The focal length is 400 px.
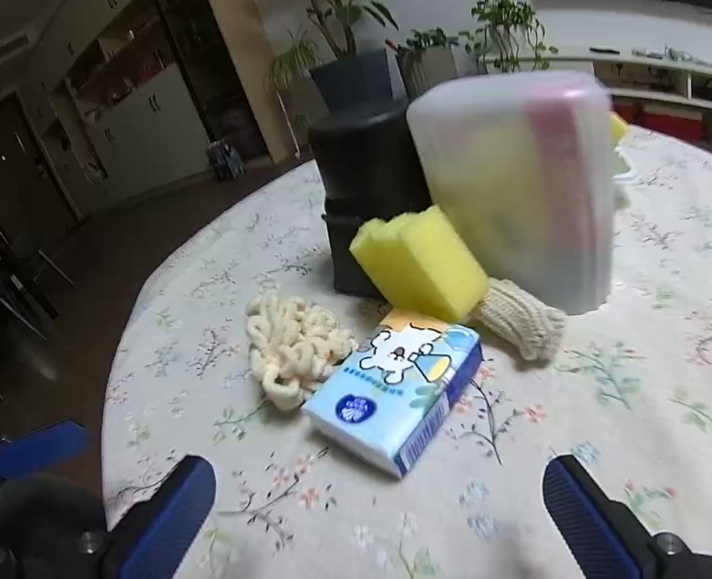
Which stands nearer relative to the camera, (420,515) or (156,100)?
(420,515)

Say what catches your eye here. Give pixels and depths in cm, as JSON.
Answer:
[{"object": "yellow sponge", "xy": [419, 264], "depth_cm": 18.2}, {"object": "frosted translucent container", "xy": [520, 186], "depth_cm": 17.8}, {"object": "blue tissue pack", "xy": [397, 391], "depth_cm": 16.6}, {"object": "round counter", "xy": [702, 349], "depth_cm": 15.2}]

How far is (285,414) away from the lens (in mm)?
209

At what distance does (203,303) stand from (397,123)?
0.225 metres

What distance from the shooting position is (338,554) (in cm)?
13.6

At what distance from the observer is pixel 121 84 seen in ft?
8.826

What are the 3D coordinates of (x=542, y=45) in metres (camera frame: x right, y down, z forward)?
(0.818, -1.165, 1.444)

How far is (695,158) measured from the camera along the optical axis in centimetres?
31.6

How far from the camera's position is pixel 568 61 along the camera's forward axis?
139.3 cm

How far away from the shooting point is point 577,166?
0.159 meters

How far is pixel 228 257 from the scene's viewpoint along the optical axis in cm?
39.5

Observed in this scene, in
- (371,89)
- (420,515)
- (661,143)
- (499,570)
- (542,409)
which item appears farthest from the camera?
(371,89)

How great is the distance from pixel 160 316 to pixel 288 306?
19.9 cm

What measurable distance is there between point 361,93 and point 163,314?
6.167ft

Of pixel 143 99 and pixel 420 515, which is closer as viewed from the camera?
pixel 420 515

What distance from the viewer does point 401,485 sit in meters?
0.156

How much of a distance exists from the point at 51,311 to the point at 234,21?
2069 mm

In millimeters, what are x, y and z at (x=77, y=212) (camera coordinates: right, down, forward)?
(-3492, -1101, 4079)
